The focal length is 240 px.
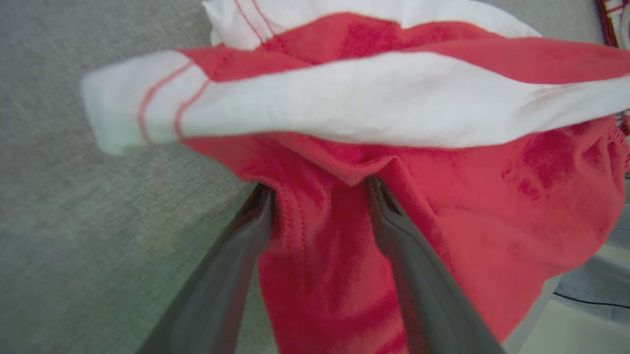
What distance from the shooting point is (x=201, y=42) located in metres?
0.088

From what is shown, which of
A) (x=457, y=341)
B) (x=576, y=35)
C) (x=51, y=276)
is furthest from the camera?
(x=576, y=35)

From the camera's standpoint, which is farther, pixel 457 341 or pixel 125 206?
pixel 125 206

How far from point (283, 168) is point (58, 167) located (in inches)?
2.83

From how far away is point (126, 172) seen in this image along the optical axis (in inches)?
3.13

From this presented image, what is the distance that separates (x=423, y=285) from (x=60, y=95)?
122mm

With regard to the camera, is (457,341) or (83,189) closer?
(457,341)

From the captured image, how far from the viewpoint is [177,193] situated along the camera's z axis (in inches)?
3.37

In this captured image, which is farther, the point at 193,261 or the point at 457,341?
the point at 193,261

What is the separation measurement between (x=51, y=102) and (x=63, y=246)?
0.151 feet

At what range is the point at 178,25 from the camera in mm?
86

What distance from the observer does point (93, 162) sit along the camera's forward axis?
7.6 centimetres

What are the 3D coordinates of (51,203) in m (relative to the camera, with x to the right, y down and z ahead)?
(-0.083, 0.011, 0.072)

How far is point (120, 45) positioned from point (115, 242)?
0.066 m

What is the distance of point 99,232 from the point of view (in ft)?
0.251

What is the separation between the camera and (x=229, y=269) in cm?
6.5

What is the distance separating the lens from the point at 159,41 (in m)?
0.083

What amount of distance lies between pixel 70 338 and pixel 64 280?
0.020 m

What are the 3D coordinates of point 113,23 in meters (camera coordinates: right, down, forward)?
(-0.068, -0.050, 0.078)

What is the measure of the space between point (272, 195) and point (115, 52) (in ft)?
0.237

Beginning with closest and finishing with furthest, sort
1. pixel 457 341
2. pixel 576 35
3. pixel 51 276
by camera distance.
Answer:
pixel 457 341 → pixel 51 276 → pixel 576 35

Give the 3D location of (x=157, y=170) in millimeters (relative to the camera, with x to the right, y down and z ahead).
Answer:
(-55, 0, 83)

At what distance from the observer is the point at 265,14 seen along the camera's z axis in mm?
90
